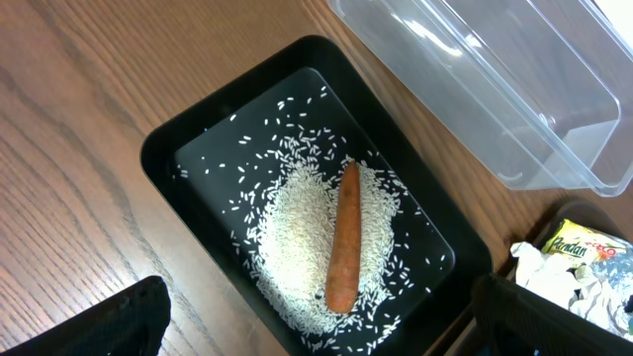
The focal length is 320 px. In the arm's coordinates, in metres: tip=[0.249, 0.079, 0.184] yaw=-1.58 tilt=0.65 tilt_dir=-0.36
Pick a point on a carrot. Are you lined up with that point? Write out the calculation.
Carrot: pixel (343, 271)
Going straight down, the gripper lands at: (261, 248)
Gap right in the picture ≈ 0.065 m
Gap up in the picture ≈ -0.017 m
Picture right, in the arm's axes = (cos(yaw), sin(yaw)) = (cos(-1.58), sin(-1.58)) = (-0.009, -1.000)
Picture up, in the arm's axes = (-sin(yaw), cos(yaw)) = (1.000, -0.009)
Move = gap right × picture right + gap up × picture up = 0.065 × (-0.009, -1.000) + (-0.017) × (1.000, -0.009) = (-0.018, -0.065) m
Goal = tip + move = (0.249, 0.079) + (-0.018, -0.065) = (0.231, 0.014) m
Length of the move = √((-0.018)² + (-0.065)²) = 0.067 m
Lined up (within 0.02 m)? 0.067 ≥ 0.02, so no
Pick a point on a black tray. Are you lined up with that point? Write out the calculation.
Black tray: pixel (311, 65)
Going straight down, the gripper lands at: (261, 248)
Gap right in the picture ≈ 0.039 m
Gap up in the picture ≈ 0.168 m
Picture right, in the arm's axes = (cos(yaw), sin(yaw)) = (cos(-1.58), sin(-1.58)) = (-0.009, -1.000)
Picture up, in the arm's axes = (-sin(yaw), cos(yaw)) = (1.000, -0.009)
Move = gap right × picture right + gap up × picture up = 0.039 × (-0.009, -1.000) + 0.168 × (1.000, -0.009) = (0.168, -0.041) m
Goal = tip + move = (0.249, 0.079) + (0.168, -0.041) = (0.417, 0.038) m
Length of the move = √(0.168² + (-0.041)²) = 0.173 m
Lined up (within 0.02 m)? 0.173 ≥ 0.02, so no
